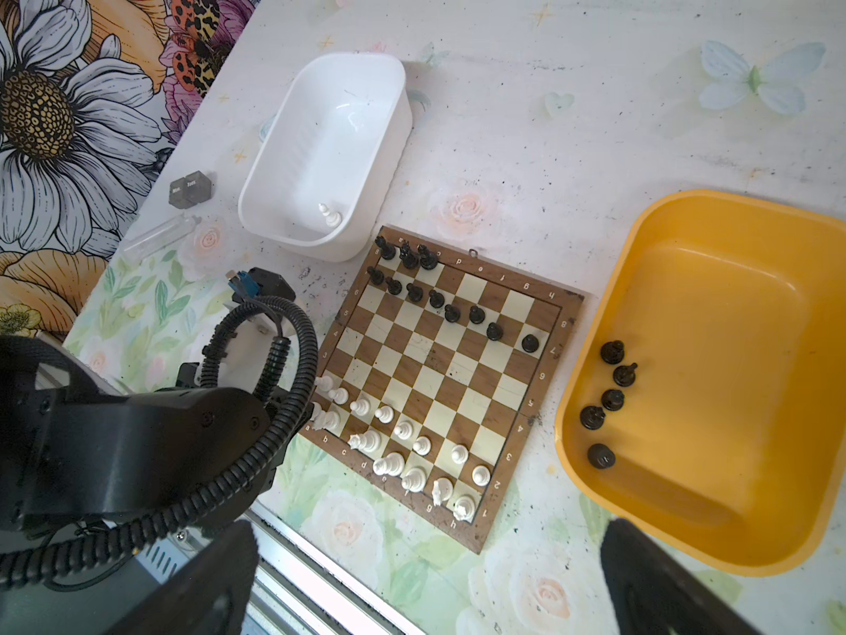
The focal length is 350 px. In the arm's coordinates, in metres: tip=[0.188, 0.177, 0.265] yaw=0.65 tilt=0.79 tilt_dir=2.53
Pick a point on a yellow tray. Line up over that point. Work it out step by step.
Yellow tray: at (755, 202)
Where the gripper would land: (504, 472)
Gap right in the picture ≈ 0.204 m
Gap up in the picture ≈ 0.188 m
Picture right, in the arm's axes = (cos(yaw), sin(yaw)) = (cos(0.65), sin(0.65)) = (0.796, 0.605)
Picture up, in the arm's axes = (-sin(yaw), cos(yaw)) = (-0.605, 0.796)
Move = gap right × picture right + gap up × picture up = 0.204 × (0.796, 0.605) + 0.188 × (-0.605, 0.796) = (0.049, 0.273) m
Target = tip + move = (0.188, 0.177) + (0.049, 0.273) = (0.237, 0.450) m
Length of the move = √(0.049² + 0.273²) = 0.277 m
Lined up before the move (within 0.02 m)? 0.277 ≥ 0.02, so no
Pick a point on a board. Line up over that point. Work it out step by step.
Board: at (442, 373)
Where the gripper would land: (504, 472)
Gap right in the picture ≈ -0.055 m
Gap up in the picture ≈ 0.086 m
Picture right, in the arm's axes = (cos(yaw), sin(yaw)) = (cos(0.65), sin(0.65)) = (0.796, 0.605)
Picture up, in the arm's axes = (-sin(yaw), cos(yaw)) = (-0.605, 0.796)
Move = gap right × picture right + gap up × picture up = -0.055 × (0.796, 0.605) + 0.086 × (-0.605, 0.796) = (-0.096, 0.035) m
Target = tip + move = (0.188, 0.177) + (-0.096, 0.035) = (0.092, 0.212) m
Length of the move = √((-0.096)² + 0.035²) = 0.102 m
Lined up before the move (within 0.02 m)? 0.102 ≥ 0.02, so no
